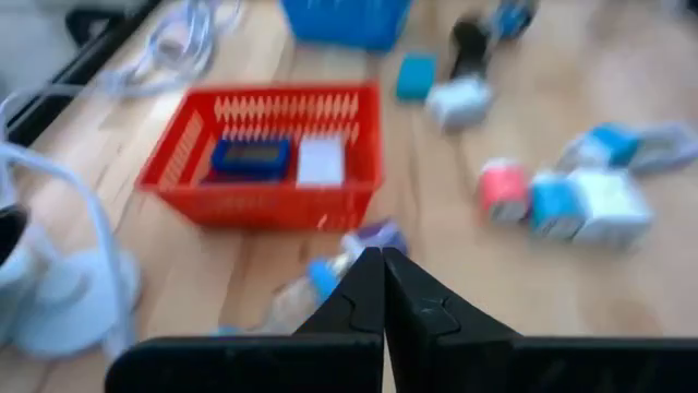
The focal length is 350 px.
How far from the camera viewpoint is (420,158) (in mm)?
299

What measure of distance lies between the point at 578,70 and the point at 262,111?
13.23 inches

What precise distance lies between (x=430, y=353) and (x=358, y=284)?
2.2cm

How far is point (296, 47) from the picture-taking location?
43.2 cm

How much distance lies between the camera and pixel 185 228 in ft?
0.86

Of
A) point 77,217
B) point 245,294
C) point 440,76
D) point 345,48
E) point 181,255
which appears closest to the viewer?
point 245,294

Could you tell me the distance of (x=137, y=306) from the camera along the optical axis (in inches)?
8.78

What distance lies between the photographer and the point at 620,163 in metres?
0.26

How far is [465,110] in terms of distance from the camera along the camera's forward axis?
0.31 m

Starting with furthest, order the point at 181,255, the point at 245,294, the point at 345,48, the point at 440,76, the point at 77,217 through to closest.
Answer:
1. the point at 345,48
2. the point at 440,76
3. the point at 77,217
4. the point at 181,255
5. the point at 245,294

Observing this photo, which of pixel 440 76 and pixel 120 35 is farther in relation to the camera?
pixel 120 35

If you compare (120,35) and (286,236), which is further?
(120,35)

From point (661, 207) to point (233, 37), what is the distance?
480 millimetres

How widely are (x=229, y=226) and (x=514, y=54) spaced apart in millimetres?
362

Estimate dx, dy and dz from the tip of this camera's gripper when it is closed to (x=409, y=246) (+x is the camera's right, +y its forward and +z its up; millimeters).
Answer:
(29, 135, -13)

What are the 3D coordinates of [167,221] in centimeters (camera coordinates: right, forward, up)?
(-14.0, 26.7, -1.6)

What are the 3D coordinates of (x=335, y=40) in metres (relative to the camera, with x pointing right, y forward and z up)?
(-0.020, 0.426, 0.192)

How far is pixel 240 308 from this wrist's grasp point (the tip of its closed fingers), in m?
0.14

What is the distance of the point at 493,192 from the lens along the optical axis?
240 mm

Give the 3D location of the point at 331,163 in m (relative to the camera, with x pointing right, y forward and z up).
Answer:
(-0.016, 0.273, 0.028)

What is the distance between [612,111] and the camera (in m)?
0.33

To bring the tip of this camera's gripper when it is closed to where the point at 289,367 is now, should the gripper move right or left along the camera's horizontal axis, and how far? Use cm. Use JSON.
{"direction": "left", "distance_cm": 1.7}

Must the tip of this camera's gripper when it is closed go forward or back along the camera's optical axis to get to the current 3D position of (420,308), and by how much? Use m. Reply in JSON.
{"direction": "back", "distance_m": 0.041}

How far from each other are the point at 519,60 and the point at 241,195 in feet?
1.14

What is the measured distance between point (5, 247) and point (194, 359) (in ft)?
0.82

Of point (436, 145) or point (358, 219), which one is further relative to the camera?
point (436, 145)

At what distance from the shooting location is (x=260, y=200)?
22.1 cm
